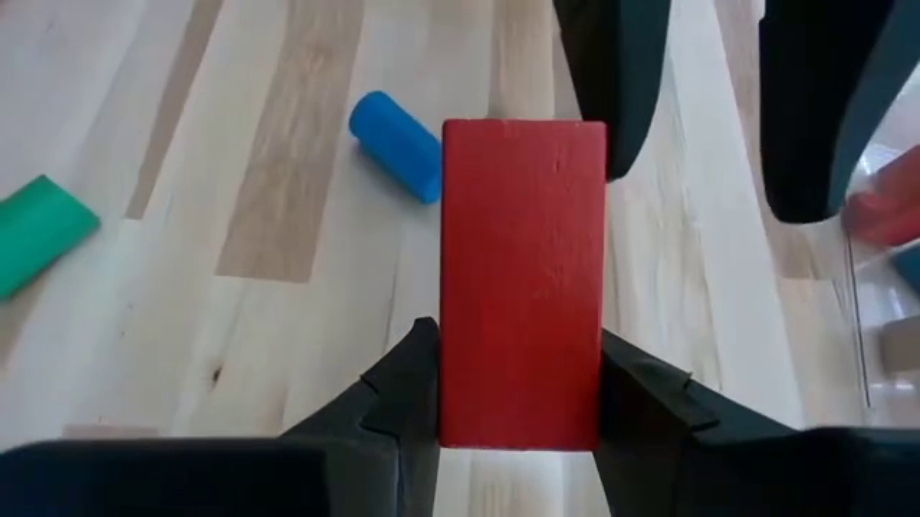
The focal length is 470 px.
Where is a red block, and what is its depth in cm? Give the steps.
Pixel: (522, 208)
Edge pixels: (519, 448), (524, 121)
Apparent size = √((524 - 519)² + (448 - 121)²) = 327 px
True size ≈ 6.0 cm
Depth = focal length · true size / apparent size = 470 · 6.0 / 327 = 8.6 cm
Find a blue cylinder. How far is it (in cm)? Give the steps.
Pixel: (397, 141)
Edge pixels: (382, 167), (421, 125)
Apparent size = √((421 - 382)² + (167 - 125)²) = 57 px
True size ≈ 3.1 cm
Depth = focal length · true size / apparent size = 470 · 3.1 / 57 = 25.6 cm
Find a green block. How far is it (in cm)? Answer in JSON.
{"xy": [46, 220], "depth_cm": 21.0}
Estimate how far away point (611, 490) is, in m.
0.083
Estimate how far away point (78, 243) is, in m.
0.230
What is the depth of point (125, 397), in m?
0.207
